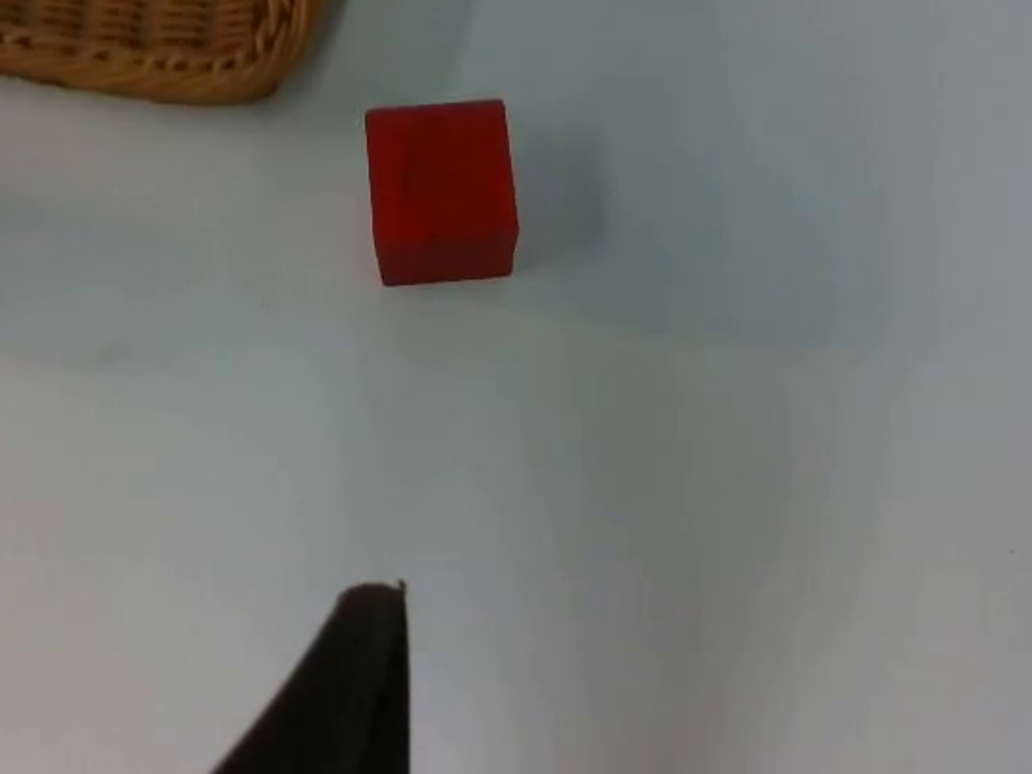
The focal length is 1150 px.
Along the camera's viewing axis, the basket is 18 inches out.
The red cube has a width of 2 inches.
